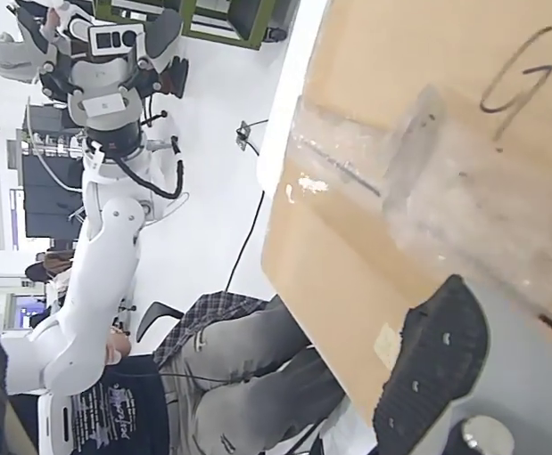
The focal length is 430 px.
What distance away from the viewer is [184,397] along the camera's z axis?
102.5cm

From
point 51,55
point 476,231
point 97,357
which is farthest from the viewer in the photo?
point 97,357

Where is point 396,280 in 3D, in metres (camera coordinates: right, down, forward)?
(0.060, 0.028, 0.229)

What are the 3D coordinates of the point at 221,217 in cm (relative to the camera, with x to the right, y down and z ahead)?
(-31.5, -4.6, 233.5)

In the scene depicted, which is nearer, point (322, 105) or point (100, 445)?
point (322, 105)

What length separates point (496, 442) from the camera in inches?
2.64

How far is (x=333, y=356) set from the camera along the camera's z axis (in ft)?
0.91

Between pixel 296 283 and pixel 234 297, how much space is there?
0.91 meters

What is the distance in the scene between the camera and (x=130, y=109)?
1.407 feet

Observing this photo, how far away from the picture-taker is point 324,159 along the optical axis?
11.11 inches

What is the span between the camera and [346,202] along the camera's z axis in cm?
26.4

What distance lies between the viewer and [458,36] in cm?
19.8

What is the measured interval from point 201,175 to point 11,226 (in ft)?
14.16

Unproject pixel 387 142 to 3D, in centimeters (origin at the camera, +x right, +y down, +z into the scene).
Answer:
(5.5, -4.3, 23.3)

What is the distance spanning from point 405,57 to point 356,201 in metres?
0.08

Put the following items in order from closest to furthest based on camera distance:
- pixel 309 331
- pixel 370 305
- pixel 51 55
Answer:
pixel 370 305
pixel 309 331
pixel 51 55

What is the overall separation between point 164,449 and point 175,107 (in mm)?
2657

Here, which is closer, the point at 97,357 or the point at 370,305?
the point at 370,305

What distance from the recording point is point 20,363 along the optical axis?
53.1cm

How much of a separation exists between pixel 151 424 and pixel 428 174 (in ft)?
3.37

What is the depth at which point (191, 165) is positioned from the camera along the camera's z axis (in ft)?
9.24

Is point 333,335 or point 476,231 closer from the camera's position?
point 476,231

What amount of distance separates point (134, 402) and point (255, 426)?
33.3 centimetres
